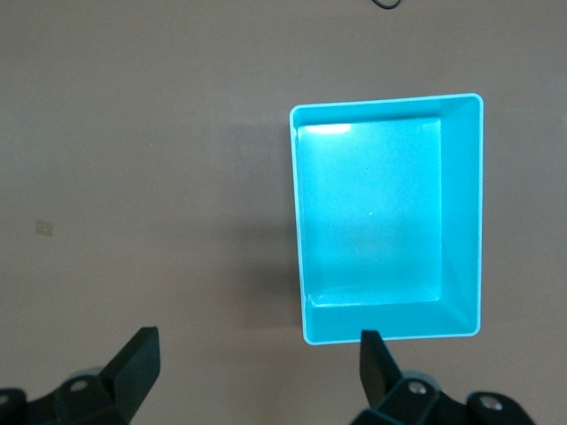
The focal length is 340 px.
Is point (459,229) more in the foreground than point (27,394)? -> Yes
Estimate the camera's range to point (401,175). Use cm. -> 53.6 centimetres
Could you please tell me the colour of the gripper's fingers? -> Black
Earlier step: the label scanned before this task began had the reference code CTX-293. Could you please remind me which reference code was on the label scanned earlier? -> The label's reference code was CTX-293.
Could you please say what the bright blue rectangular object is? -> An open tray or bin
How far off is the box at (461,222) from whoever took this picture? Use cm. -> 48.9 centimetres
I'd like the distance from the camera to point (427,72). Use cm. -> 51.6 centimetres
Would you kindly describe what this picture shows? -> An empty, bright blue rectangular tray sits on a plain greyish-brown surface, with two dark gripper fingers visible at the bottom edge.
